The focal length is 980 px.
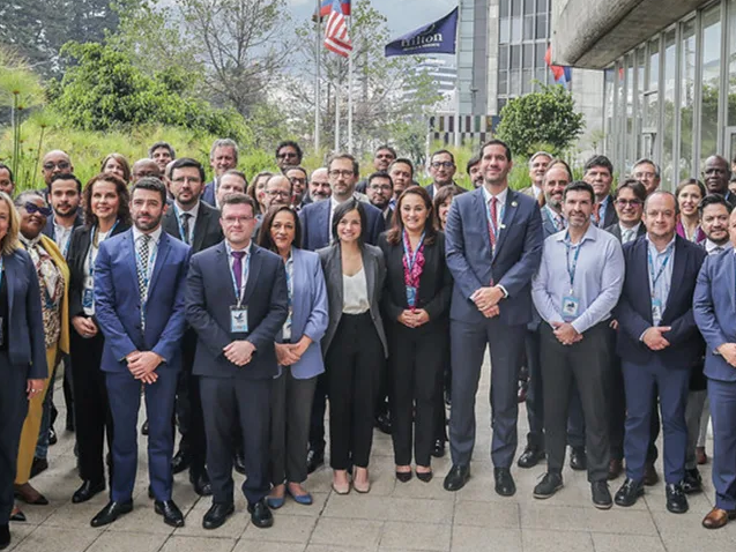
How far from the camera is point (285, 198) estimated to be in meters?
6.94

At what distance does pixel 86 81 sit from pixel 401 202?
47.0ft

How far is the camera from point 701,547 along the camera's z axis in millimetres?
5389

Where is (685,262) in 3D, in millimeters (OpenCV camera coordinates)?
(2011, -84, 6135)

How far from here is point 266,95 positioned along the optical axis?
3310 cm

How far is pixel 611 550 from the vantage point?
5368mm

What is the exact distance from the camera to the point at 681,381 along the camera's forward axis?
6102mm

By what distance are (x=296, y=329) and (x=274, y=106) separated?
1138 inches

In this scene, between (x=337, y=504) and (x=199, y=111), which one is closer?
(x=337, y=504)

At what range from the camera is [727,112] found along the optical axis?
1300 cm

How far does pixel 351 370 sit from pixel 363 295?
511mm

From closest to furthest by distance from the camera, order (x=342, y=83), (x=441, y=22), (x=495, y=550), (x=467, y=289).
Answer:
(x=495, y=550), (x=467, y=289), (x=441, y=22), (x=342, y=83)

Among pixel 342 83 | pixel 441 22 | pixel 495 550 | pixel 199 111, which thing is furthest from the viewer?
pixel 342 83

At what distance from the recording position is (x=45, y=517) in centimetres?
590

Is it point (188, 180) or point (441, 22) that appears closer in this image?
point (188, 180)

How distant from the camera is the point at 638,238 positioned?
6409mm

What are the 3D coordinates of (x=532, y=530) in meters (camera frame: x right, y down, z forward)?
(0.97, 1.50, 5.69)

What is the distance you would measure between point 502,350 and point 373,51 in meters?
33.3

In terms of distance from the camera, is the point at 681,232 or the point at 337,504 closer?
the point at 337,504

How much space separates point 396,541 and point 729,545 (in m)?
1.87

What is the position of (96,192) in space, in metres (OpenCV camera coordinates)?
(-1.71, -0.53, 6.22)

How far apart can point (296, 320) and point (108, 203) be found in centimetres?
140

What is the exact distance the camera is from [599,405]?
6.28 metres
